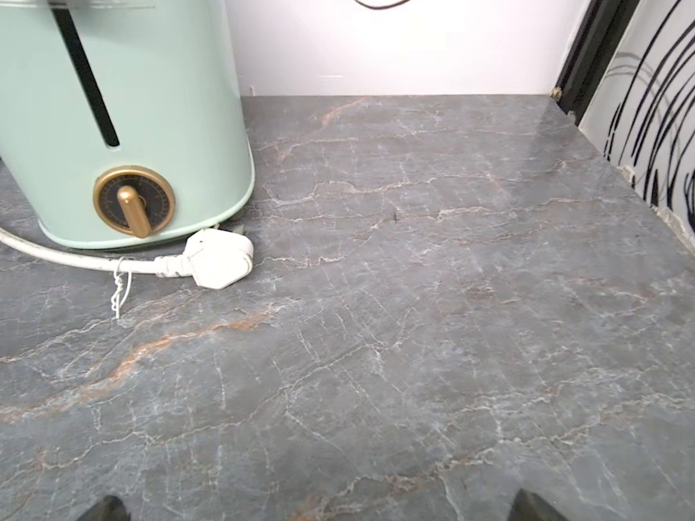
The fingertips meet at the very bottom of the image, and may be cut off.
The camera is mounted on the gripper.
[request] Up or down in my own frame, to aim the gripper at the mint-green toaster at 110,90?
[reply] up
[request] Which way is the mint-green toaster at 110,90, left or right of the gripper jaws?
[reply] left
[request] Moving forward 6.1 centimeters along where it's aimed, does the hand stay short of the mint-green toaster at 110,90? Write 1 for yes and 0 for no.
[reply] 1
